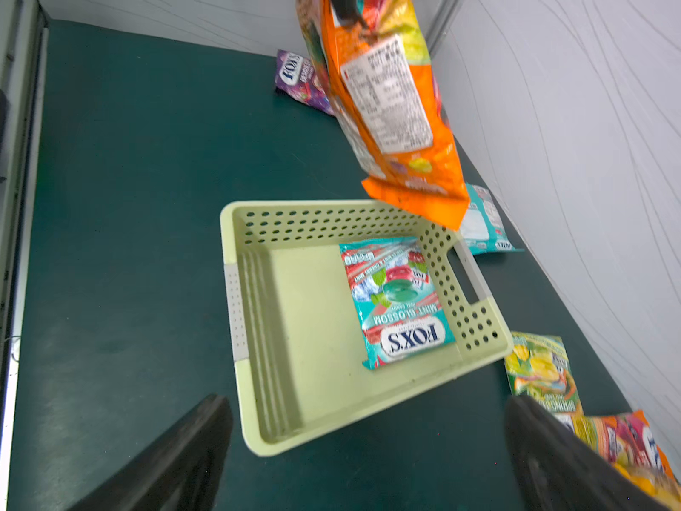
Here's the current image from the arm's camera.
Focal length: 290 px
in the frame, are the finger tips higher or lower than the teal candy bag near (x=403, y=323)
lower
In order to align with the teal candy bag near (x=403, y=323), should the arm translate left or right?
right
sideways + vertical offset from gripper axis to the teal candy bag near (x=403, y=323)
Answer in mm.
52 millimeters right and 163 millimeters down
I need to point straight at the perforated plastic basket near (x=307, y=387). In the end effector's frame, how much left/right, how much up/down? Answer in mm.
62 millimeters left and 176 millimeters down
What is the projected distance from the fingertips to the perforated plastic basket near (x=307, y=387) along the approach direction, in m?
0.153 meters
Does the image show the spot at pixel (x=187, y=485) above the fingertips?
no
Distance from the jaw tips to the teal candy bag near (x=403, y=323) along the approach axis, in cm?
23.7 centimeters
